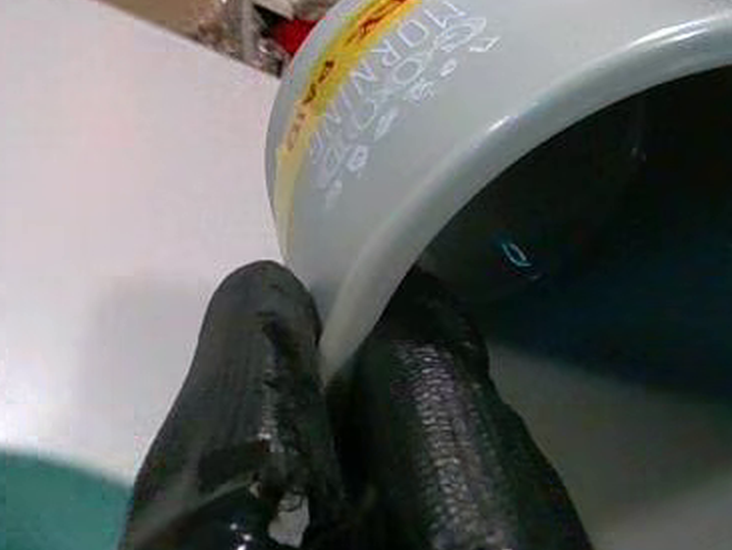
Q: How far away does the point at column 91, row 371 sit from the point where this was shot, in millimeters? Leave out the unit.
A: 281
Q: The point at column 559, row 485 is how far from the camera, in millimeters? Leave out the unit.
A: 66
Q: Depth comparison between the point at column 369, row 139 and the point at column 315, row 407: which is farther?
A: point at column 369, row 139
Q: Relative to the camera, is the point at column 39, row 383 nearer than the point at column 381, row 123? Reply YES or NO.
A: NO.
